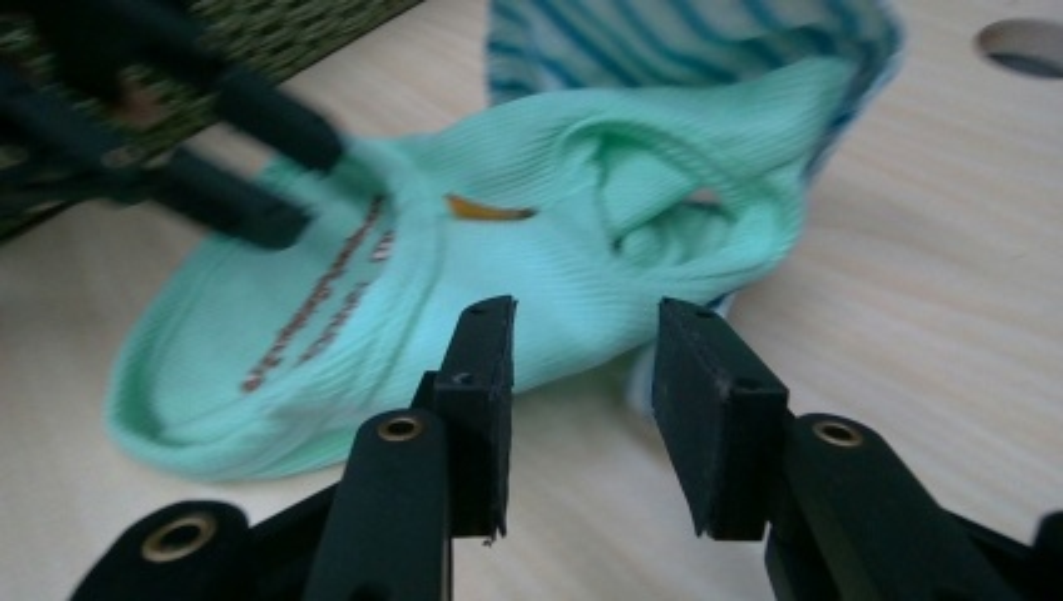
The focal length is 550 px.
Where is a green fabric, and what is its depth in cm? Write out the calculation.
Position in the image: (289, 339)
Opposite edges: (114, 383), (829, 119)
Span in pixels = sqrt((829 - 114)^2 + (383 - 119)^2) = 762 px
True span: about 24.6 cm
Distance from the camera = focal length * true span / span in pixels = 550 * 24.6 / 762 = 17.8 cm
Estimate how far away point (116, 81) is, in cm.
17.5
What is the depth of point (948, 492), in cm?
15.0
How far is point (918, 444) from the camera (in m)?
0.158
